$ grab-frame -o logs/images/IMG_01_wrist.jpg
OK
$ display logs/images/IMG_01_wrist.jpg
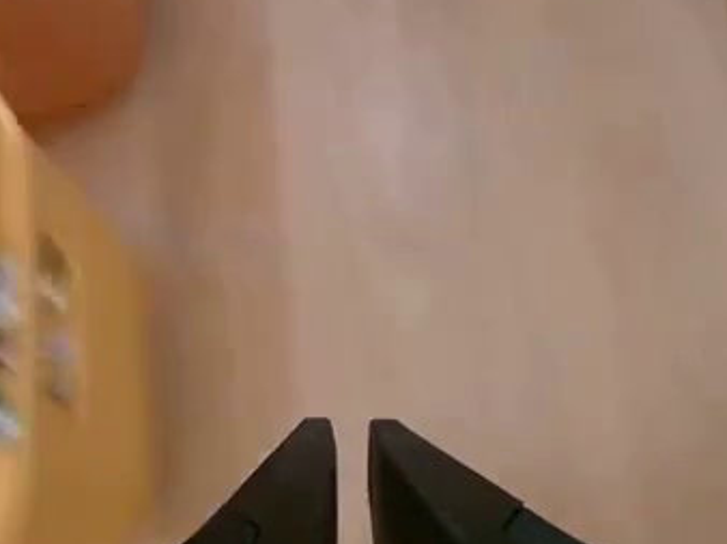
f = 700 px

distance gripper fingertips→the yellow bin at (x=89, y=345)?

11.5 centimeters

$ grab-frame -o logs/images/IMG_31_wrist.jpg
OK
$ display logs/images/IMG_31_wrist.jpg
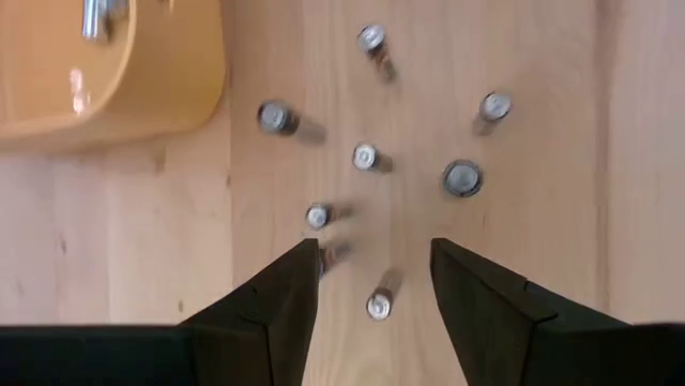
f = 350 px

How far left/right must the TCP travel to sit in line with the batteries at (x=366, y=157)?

0.2 centimeters left

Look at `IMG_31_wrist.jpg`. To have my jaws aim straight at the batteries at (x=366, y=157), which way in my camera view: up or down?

up

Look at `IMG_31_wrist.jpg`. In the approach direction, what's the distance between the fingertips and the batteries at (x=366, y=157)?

3.9 centimeters

